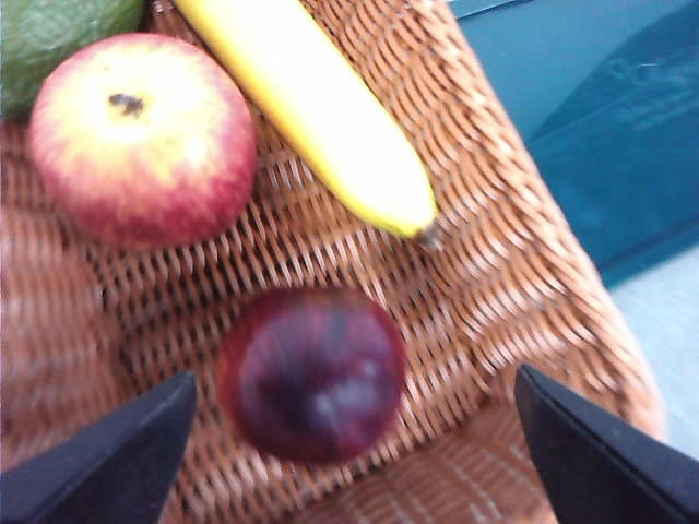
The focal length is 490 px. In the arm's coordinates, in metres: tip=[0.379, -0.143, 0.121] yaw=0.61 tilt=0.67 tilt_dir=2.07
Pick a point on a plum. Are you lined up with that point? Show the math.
Plum: at (311, 372)
Going straight down, the gripper lands at: (354, 387)
Offset right in the picture ≈ -0.013 m
Offset up in the picture ≈ 0.004 m
Picture right, in the arm's axes = (cos(yaw), sin(yaw)) = (cos(0.61), sin(0.61)) = (0.820, 0.573)
Picture up, in the arm's axes = (-sin(yaw), cos(yaw)) = (-0.573, 0.820)
Move = offset right × picture right + offset up × picture up = -0.013 × (0.820, 0.573) + 0.004 × (-0.573, 0.820) = (-0.013, -0.004) m
Goal = tip + move = (0.379, -0.143) + (-0.013, -0.004) = (0.366, -0.147) m
Distance to move = √((-0.013)² + (-0.004)²) = 0.014 m
Lined up (within 0.02 m)? 0.014 < 0.02, so yes
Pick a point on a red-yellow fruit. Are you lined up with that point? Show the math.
Red-yellow fruit: at (143, 135)
Going straight down, the gripper lands at: (354, 387)
Offset right in the picture ≈ -0.064 m
Offset up in the picture ≈ 0.071 m
Picture right, in the arm's axes = (cos(yaw), sin(yaw)) = (cos(0.61), sin(0.61)) = (0.820, 0.573)
Picture up, in the arm's axes = (-sin(yaw), cos(yaw)) = (-0.573, 0.820)
Move = offset right × picture right + offset up × picture up = -0.064 × (0.820, 0.573) + 0.071 × (-0.573, 0.820) = (-0.093, 0.022) m
Goal = tip + move = (0.379, -0.143) + (-0.093, 0.022) = (0.286, -0.121) m
Distance to move = √((-0.093)² + 0.022²) = 0.096 m
Lined up (within 0.02 m)? 0.096 ≥ 0.02, so no
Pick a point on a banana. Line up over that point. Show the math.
Banana: at (318, 109)
Going straight down, the gripper lands at: (354, 387)
Offset right in the picture ≈ -0.013 m
Offset up in the picture ≈ 0.102 m
Picture right, in the arm's axes = (cos(yaw), sin(yaw)) = (cos(0.61), sin(0.61)) = (0.820, 0.573)
Picture up, in the arm's axes = (-sin(yaw), cos(yaw)) = (-0.573, 0.820)
Move = offset right × picture right + offset up × picture up = -0.013 × (0.820, 0.573) + 0.102 × (-0.573, 0.820) = (-0.069, 0.076) m
Goal = tip + move = (0.379, -0.143) + (-0.069, 0.076) = (0.310, -0.067) m
Distance to move = √((-0.069)² + 0.076²) = 0.103 m
Already lined up (within 0.02 m)? 0.103 ≥ 0.02, so no
